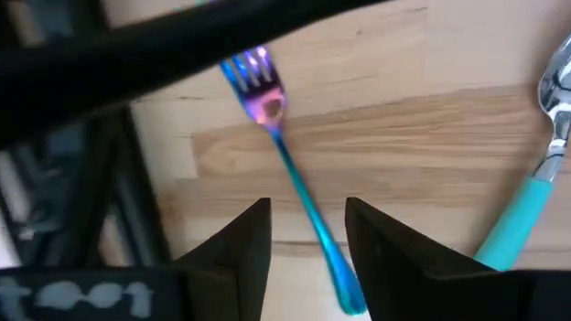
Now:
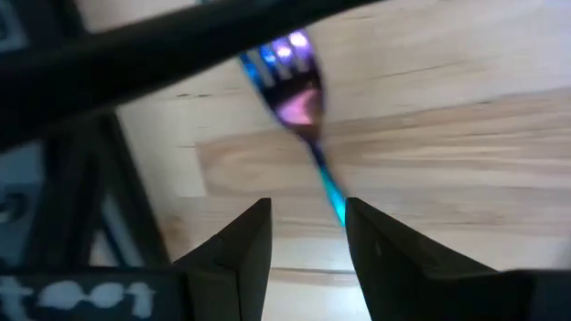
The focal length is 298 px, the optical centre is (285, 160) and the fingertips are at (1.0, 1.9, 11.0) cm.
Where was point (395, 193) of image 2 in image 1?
[340, 173]
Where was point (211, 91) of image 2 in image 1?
[203, 94]
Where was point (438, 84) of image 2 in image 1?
[363, 90]
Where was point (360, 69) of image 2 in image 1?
[307, 79]
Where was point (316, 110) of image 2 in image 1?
[278, 109]
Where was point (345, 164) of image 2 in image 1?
[302, 151]
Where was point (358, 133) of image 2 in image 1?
[308, 127]
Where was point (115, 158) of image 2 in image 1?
[129, 142]
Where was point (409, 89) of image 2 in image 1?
[343, 93]
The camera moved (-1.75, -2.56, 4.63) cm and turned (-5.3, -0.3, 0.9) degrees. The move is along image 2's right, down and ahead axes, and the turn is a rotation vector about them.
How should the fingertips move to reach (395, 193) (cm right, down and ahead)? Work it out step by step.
Match in image 1: (340, 173)
Lens distortion: small
With the camera's turn undone = (340, 173) rotated by (5.3, 0.3, -0.9) degrees = (342, 145)
Parallax in x = 342 - 395 = -53 px
Pixels from centre = 342 - 285 = 57 px
Depth = (focal length * move right - pixels from centre * move ahead) / parallax = (298 * (-1.75) - 57 * 4.63) / (-53) = (-521.5 - 263.91) / (-53) = -785.41 / (-53) = 14.8 cm
Right of the camera = (x - centre x) * depth / focal length = (395 - 285) * 14.8 / 298 = 5.5 cm
Down from the camera = (y - centre y) * depth / focal length = (193 - 160) * 14.8 / 298 = 1.6 cm
From the fingertips = (right, down, depth) - fingertips = (5.5, 1.6, 14.8) - (1.0, 1.9, 11.0) = (4.5, -0.3, 3.8) cm
Between the fingers? no
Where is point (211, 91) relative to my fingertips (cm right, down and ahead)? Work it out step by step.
Match in image 1: (203, 94)
Lens distortion: small
With the camera's turn undone = (203, 94) rotated by (5.3, 0.3, -0.9) degrees = (201, 66)
Parallax in y = 66 - 91 = -25 px
Pixels from centre = 66 - 160 = -94 px
Depth = (focal length * move down - pixels from centre * move ahead) / parallax = (298 * (-2.56) - (-94) * 4.63) / (-25) = (-762.88 - (-435.22)) / (-25) = -327.66 / (-25) = 13.1 cm
Right of the camera = (x - centre x) * depth / focal length = (211 - 285) * 13.1 / 298 = -3.3 cm
Down from the camera = (y - centre y) * depth / focal length = (91 - 160) * 13.1 / 298 = -3.0 cm
From the fingertips = (right, down, depth) - fingertips = (-3.3, -3.0, 13.1) - (1.0, 1.9, 11.0) = (-4.3, -4.9, 2.1) cm
Between the fingers? no
